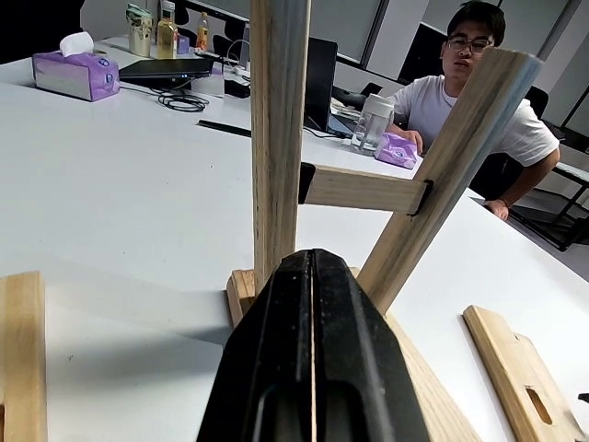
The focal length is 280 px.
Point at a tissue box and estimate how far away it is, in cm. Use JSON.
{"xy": [86, 75], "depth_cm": 47.7}
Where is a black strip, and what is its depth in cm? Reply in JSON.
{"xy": [307, 169], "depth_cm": 15.6}
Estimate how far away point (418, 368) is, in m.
0.211
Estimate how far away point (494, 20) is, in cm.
89.2
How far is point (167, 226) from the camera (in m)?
0.288
